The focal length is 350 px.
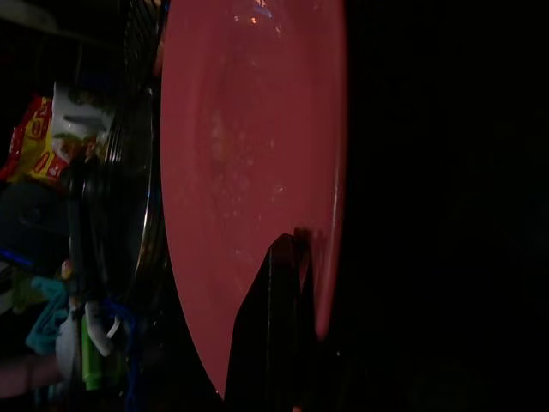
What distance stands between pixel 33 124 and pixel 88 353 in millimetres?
367

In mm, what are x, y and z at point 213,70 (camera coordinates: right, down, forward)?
(-34, -71, 186)

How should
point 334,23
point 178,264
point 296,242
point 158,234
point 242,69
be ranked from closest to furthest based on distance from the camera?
point 334,23
point 296,242
point 242,69
point 178,264
point 158,234

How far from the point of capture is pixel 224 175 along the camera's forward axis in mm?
190

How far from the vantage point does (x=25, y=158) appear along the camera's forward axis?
565 millimetres

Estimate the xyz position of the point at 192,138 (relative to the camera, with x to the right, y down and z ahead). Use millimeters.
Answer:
(-51, -40, 213)

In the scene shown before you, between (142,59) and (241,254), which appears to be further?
(142,59)

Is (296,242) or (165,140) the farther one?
(165,140)

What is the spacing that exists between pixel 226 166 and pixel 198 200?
0.04 metres

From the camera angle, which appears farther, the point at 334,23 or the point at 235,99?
the point at 235,99

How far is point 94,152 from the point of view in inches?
21.10

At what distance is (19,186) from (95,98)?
7.70 inches

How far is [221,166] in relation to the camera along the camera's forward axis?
0.19m

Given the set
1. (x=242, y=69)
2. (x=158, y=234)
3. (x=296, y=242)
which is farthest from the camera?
(x=158, y=234)

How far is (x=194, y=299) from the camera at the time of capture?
0.20 metres

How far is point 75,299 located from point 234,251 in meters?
0.40

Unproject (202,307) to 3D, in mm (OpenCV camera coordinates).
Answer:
(-40, 56, 189)

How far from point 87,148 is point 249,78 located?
1.552 feet

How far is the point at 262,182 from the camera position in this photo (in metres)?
0.15

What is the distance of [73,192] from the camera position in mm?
425

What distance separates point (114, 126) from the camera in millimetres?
437

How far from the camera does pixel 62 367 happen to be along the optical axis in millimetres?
762

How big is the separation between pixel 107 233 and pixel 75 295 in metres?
0.11
